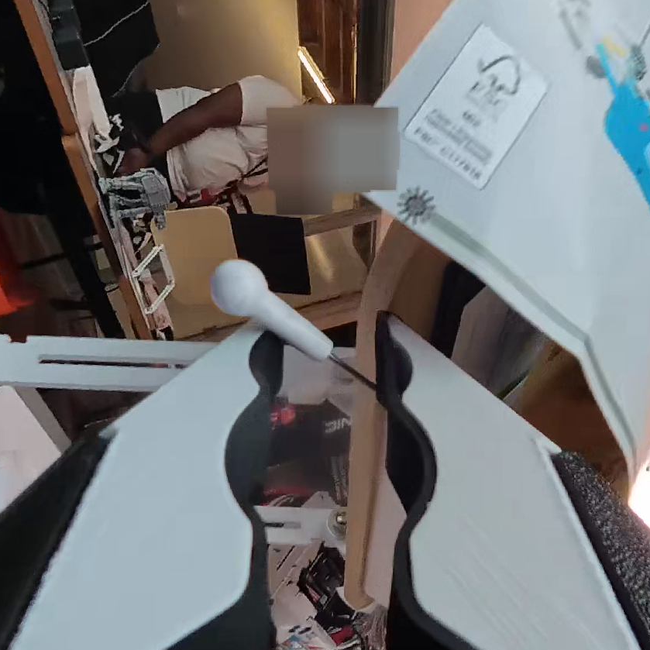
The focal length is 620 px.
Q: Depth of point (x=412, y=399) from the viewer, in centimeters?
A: 10.3cm
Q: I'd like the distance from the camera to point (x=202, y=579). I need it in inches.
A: 2.8in
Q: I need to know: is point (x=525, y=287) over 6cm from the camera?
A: yes
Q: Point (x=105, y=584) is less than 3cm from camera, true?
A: no
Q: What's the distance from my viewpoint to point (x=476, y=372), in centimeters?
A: 17.4cm
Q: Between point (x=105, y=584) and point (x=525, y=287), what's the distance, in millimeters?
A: 91mm
